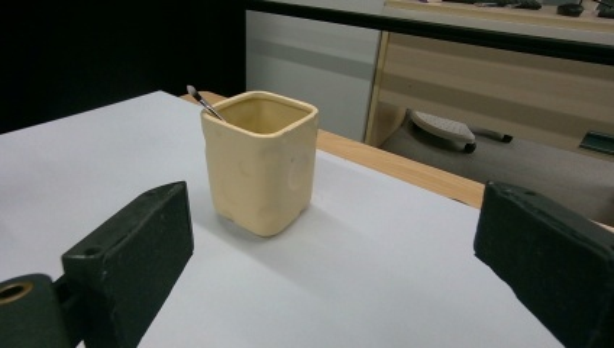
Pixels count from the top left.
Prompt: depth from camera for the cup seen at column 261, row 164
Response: 0.242 m, roughly.

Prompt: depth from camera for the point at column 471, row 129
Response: 1.907 m, roughly.

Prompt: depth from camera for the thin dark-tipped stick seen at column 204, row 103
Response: 0.260 m, roughly.

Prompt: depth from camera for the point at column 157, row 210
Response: 0.067 m, roughly.

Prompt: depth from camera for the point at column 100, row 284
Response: 0.051 m, roughly.

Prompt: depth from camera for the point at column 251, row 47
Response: 1.687 m, roughly.

